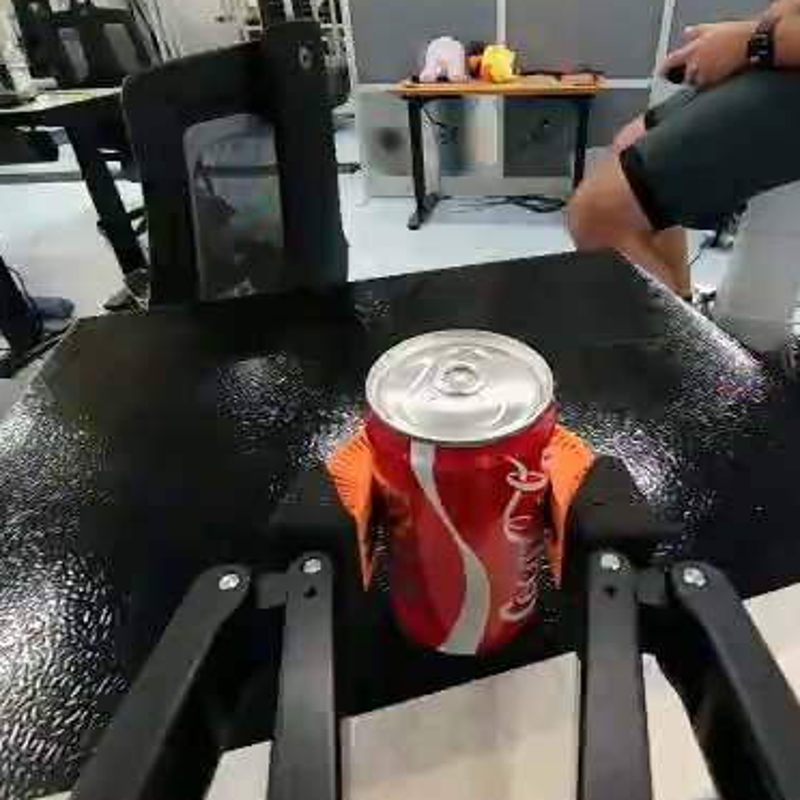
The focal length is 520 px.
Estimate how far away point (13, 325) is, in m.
1.691
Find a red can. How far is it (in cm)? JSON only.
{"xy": [463, 398], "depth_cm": 14.6}
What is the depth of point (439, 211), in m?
3.145
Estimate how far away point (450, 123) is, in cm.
288.7
